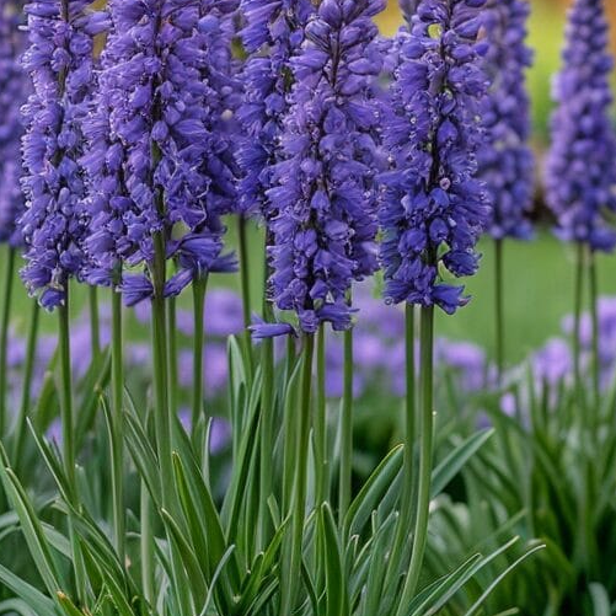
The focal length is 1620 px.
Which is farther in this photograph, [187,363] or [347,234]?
[187,363]

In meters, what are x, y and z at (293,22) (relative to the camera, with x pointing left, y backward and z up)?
(0.02, -2.43, 0.42)

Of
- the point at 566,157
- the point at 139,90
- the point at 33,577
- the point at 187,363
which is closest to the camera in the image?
the point at 139,90

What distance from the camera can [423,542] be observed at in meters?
2.51

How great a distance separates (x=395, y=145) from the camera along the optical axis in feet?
7.97

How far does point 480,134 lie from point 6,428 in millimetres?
1476

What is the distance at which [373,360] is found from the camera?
5234mm

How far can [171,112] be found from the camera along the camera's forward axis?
7.52 ft

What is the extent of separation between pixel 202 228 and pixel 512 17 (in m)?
1.52

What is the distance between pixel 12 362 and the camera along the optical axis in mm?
4693

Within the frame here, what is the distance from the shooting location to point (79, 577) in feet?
8.45

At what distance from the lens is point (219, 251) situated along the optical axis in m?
2.43

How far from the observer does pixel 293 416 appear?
2562mm

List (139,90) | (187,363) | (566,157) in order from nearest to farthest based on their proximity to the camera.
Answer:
(139,90) → (566,157) → (187,363)

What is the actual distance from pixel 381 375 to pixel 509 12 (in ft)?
5.88

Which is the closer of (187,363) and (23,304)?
(187,363)

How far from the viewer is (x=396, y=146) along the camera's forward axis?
244cm

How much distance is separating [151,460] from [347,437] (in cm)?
33

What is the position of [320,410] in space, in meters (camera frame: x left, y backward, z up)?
(-0.02, -2.41, -0.15)

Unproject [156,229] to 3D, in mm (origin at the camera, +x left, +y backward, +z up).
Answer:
(217, -2326, 113)

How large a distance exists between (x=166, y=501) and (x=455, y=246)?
1.92 feet

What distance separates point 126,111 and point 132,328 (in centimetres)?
399

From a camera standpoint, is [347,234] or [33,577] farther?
[33,577]
